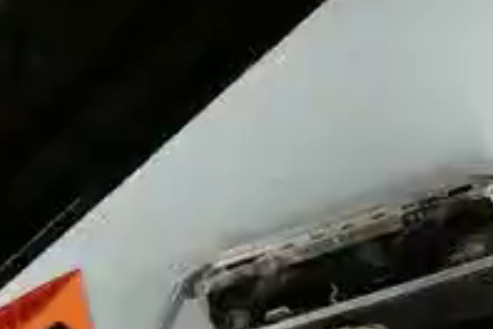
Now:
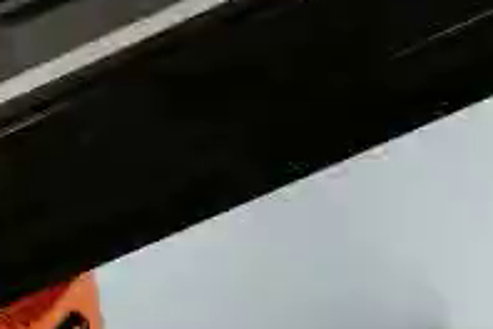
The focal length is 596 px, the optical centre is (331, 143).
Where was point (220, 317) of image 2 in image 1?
[252, 150]
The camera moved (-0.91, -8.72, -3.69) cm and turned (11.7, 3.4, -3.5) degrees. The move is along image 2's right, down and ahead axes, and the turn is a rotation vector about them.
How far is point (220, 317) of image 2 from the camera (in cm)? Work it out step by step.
Same point in image 1: (252, 150)
Lens distortion: small
With the camera's turn undone = (252, 150) rotated by (-11.7, -3.4, 3.5) degrees = (209, 268)
Shift in y = 268 - 317 = -49 px
Pixels from centre = 268 - 143 = 125 px
Depth = (focal length × move down - pixels from centre × move ahead) / shift = (596 × (-8.72) - 125 × (-3.69)) / (-49) = (-5197.12 - (-461.25)) / (-49) = -4735.87 / (-49) = 96.7 cm
